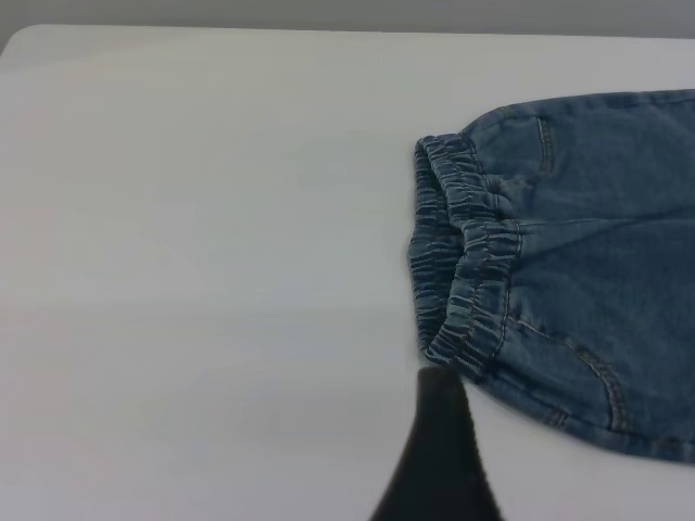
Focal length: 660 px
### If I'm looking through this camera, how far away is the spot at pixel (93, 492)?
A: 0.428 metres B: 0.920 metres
A: 0.428 metres

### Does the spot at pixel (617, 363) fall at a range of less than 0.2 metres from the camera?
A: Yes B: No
B: No

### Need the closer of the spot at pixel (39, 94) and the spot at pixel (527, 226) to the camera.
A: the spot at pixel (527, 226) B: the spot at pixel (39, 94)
A: the spot at pixel (527, 226)

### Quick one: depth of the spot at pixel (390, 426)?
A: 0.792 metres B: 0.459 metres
B: 0.459 metres

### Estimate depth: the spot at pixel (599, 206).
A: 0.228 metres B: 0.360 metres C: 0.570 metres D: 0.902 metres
C: 0.570 metres

